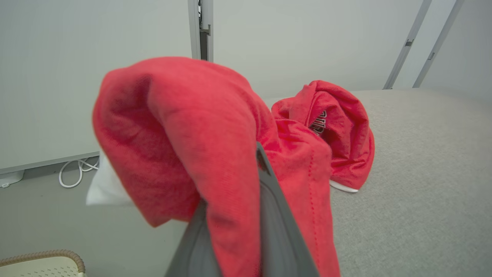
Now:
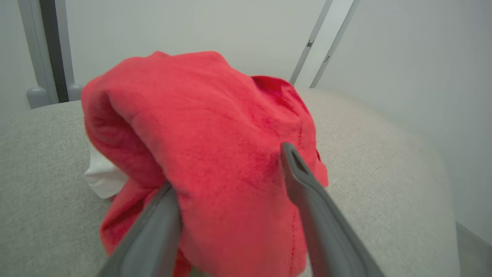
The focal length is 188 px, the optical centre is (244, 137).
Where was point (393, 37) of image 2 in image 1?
out of view
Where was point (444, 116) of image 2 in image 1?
out of view
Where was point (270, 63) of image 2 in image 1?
[362, 67]
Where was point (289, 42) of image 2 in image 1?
[384, 44]
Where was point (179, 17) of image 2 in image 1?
[282, 40]
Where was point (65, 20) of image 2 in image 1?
[215, 54]
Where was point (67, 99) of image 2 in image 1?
hidden
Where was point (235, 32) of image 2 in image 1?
[326, 44]
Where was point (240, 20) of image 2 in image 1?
[332, 34]
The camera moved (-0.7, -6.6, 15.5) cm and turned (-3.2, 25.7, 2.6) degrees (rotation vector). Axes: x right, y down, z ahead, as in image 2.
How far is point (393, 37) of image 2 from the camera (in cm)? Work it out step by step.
Match in image 1: out of view, so can't triangulate
Depth by eye ~ 73.1 cm
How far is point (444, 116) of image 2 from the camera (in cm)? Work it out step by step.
Match in image 1: out of view, so can't triangulate
Depth by eye ~ 61.9 cm
